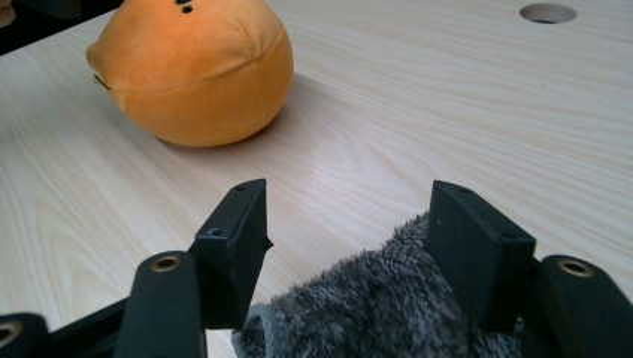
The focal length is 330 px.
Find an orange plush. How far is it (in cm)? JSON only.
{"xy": [190, 57], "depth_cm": 18.5}
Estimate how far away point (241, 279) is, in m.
0.074
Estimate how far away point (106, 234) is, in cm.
21.0
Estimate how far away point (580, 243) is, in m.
0.164
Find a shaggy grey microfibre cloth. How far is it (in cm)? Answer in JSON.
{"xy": [376, 309], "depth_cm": 11.5}
